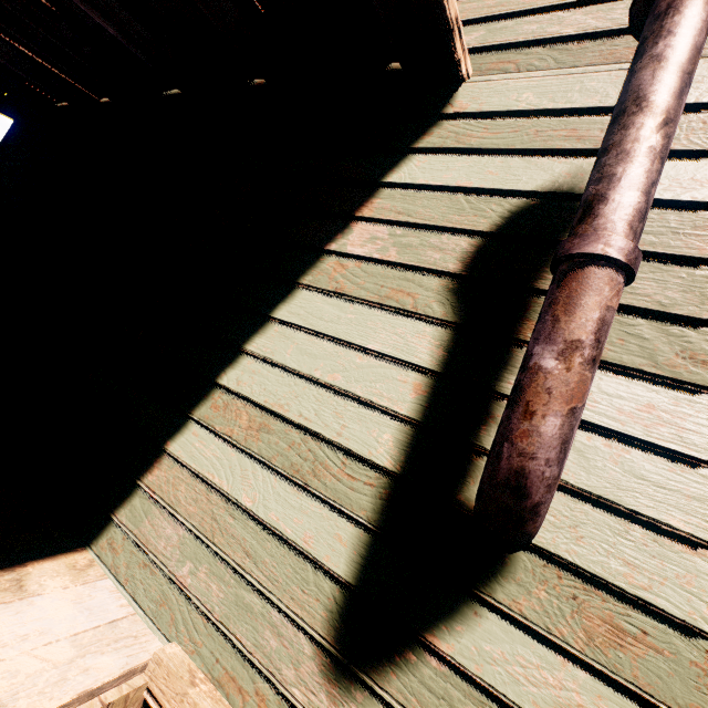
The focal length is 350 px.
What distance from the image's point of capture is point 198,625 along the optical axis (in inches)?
58.6

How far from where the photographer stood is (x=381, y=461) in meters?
1.38

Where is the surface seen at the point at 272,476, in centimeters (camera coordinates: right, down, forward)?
(-36, 54, 157)

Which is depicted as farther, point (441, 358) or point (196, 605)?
point (196, 605)

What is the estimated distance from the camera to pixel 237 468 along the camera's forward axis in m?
1.65

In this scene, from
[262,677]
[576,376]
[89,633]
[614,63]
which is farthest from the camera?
[614,63]

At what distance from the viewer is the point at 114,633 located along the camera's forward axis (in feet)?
4.81

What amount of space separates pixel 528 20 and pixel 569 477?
220 centimetres

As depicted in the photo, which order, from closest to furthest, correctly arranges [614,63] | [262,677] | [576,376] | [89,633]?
[576,376]
[262,677]
[89,633]
[614,63]

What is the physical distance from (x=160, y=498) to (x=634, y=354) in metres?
2.10

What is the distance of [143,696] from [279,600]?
0.65 m

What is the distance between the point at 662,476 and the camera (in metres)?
1.05

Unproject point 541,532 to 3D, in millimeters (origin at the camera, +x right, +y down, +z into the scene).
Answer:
(590, 562, 1114)

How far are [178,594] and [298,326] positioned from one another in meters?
1.32

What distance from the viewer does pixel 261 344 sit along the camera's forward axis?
71.7 inches

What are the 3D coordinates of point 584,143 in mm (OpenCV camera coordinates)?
(951, -869, 1459)

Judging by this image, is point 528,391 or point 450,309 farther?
point 450,309

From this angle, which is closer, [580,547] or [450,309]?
[580,547]

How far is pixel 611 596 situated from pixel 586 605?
72 millimetres

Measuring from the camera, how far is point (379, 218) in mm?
1764

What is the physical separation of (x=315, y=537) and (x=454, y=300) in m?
1.11

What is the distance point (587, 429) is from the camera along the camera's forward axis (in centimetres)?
116

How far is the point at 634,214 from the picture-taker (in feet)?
3.01
